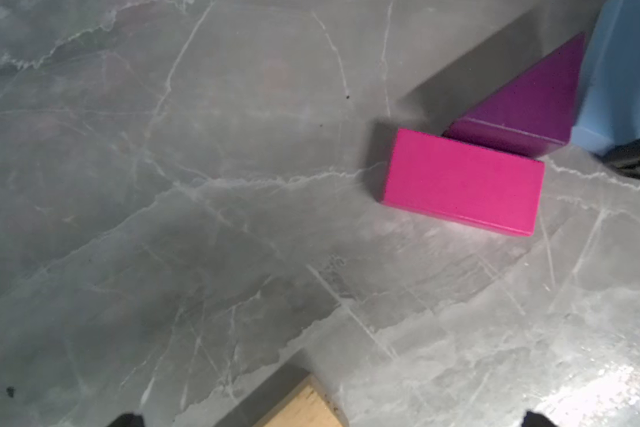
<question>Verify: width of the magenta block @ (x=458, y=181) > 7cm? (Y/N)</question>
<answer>N</answer>
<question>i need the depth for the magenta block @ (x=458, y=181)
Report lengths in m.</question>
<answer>Around 0.155m.</answer>
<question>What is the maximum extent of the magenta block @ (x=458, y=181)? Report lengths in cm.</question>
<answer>6.1cm, roughly.</answer>
